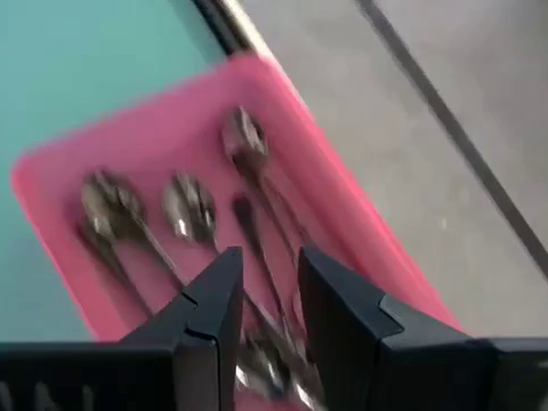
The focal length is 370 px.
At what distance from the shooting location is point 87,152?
0.753 feet

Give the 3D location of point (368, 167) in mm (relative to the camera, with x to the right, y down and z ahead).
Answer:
(344, -140, 1403)

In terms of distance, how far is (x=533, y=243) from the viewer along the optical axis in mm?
1558

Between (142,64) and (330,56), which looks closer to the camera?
(142,64)

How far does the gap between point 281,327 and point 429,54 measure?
1.775m

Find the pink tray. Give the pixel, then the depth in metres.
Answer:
[51,171], 0.220 metres

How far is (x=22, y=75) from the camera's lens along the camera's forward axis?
0.921 ft

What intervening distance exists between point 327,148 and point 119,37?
206 millimetres

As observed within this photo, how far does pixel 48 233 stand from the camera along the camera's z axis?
0.665 feet

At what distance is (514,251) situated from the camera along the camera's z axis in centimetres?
149.5

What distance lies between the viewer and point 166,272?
262 millimetres

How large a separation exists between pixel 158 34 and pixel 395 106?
1362mm

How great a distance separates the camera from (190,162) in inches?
11.48

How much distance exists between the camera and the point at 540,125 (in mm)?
1771

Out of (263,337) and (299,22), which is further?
(299,22)

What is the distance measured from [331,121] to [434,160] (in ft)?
1.457

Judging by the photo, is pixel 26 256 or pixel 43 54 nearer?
pixel 26 256

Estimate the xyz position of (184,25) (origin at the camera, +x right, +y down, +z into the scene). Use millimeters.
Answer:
(-82, -163, 332)
